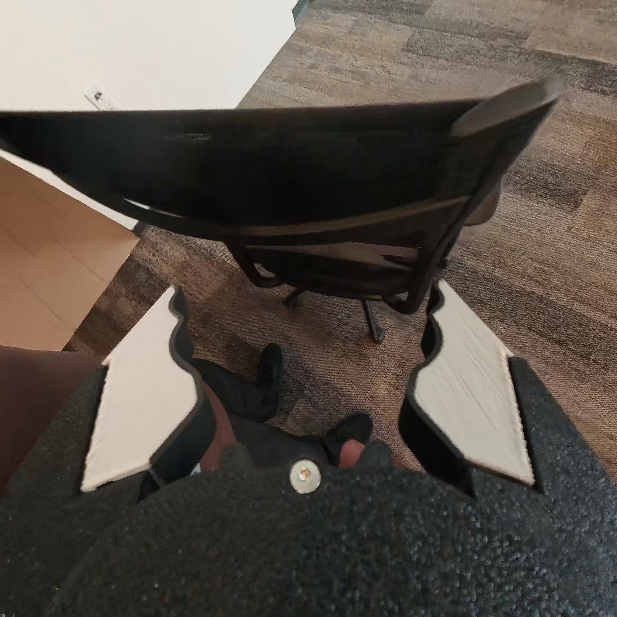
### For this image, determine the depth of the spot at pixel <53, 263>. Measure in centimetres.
156.9 centimetres

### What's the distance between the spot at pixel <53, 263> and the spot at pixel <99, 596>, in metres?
2.135 metres

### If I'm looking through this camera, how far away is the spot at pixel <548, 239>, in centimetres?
100.7 centimetres

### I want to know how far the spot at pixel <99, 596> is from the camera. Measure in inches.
1.5 inches

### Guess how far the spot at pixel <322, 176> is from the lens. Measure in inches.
7.1 inches

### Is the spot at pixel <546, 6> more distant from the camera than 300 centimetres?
no

